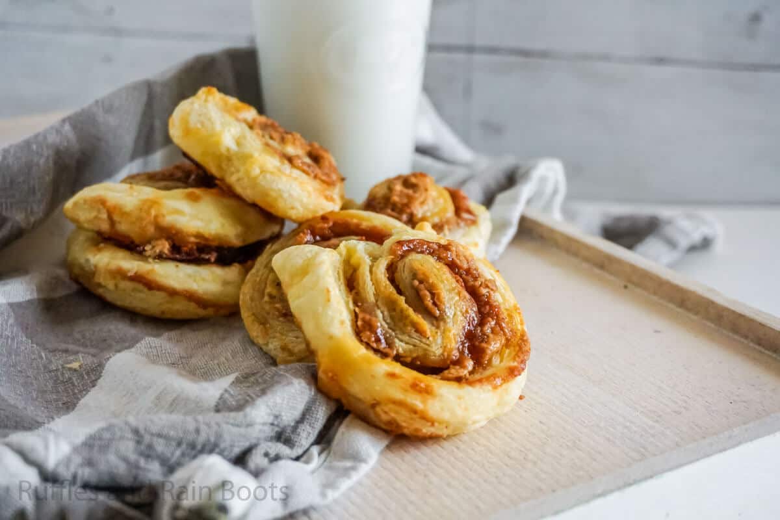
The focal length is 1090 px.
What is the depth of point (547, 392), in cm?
36.6
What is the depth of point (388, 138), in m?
0.50
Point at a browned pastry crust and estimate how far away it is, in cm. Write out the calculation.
Pixel: (409, 331)
Opposite edges: (273, 261), (521, 387)
Span in pixels = √((521 − 273)² + (387 − 261)²) = 278 px
Physical span ≈ 8.7 cm
Depth = focal length × physical span / span in pixels = 1090 × 8.7 / 278 = 34.1 cm
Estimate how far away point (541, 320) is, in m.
0.42
